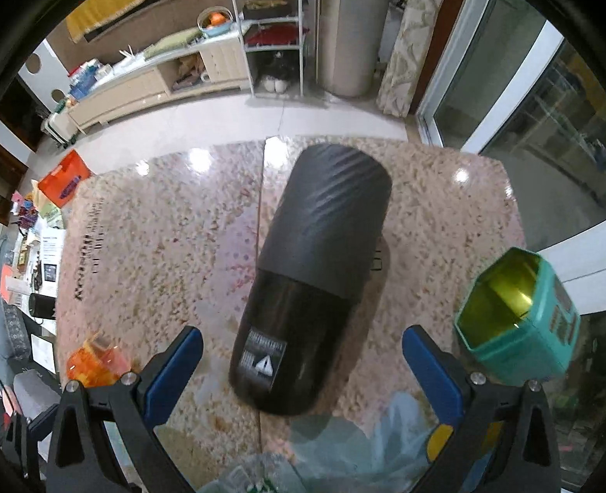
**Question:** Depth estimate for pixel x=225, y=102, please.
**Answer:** 127.6 cm

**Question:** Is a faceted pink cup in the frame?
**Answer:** No

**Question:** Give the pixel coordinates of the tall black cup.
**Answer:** x=313, y=274

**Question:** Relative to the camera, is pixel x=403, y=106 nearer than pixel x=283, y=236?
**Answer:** No

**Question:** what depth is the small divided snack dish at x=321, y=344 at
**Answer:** Not in frame

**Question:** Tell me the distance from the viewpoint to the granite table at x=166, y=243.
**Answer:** 20.0 cm

